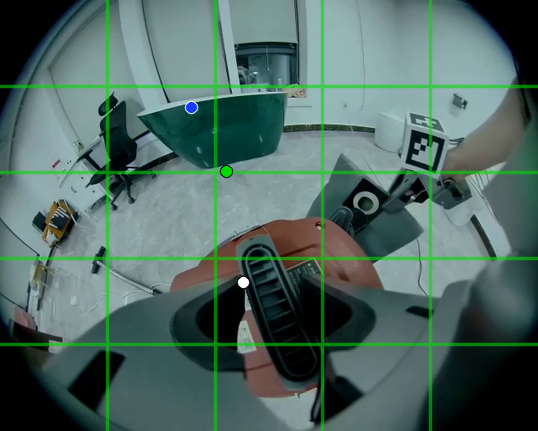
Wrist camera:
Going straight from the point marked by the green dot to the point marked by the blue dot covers 55.8 centimetres.
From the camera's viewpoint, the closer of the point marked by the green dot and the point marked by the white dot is the point marked by the white dot.
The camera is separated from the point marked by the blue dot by 59.8 centimetres.
